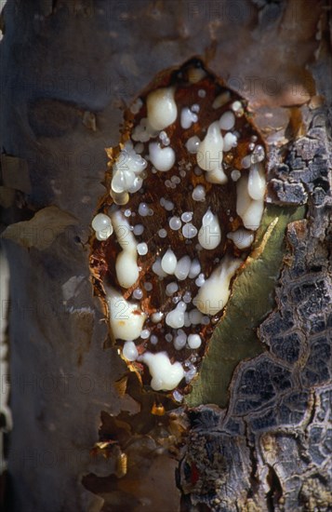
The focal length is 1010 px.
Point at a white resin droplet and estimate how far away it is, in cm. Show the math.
Location: (127, 251)
Edges: (119, 210), (129, 287)
Apparent size = √((129 − 119)² + (287 − 210)²) = 78 px
True size ≈ 1.9 cm
Depth = focal length × true size ÷ apparent size = 1010 × 1.9 ÷ 78 = 24.6 cm
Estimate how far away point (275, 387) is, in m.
0.261
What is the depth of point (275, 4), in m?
0.229
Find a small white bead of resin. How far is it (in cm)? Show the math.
Location: (211, 149)
Edges: (207, 170), (216, 121)
Apparent size = √((216 − 207)² + (170 − 121)²) = 50 px
True size ≈ 1.2 cm
Depth = focal length × true size ÷ apparent size = 1010 × 1.2 ÷ 50 = 24.2 cm
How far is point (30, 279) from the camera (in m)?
0.274
